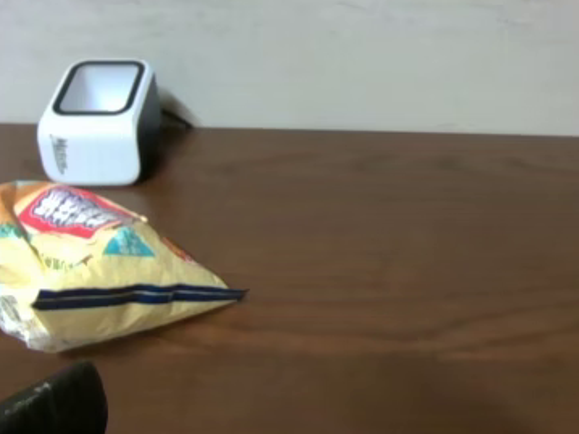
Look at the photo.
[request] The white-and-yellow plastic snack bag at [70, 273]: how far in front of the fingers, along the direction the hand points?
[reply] 0.180 meters.
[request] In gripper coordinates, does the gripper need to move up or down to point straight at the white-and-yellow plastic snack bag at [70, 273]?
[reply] Down.
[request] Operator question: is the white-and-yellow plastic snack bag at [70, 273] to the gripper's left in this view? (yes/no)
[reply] Yes
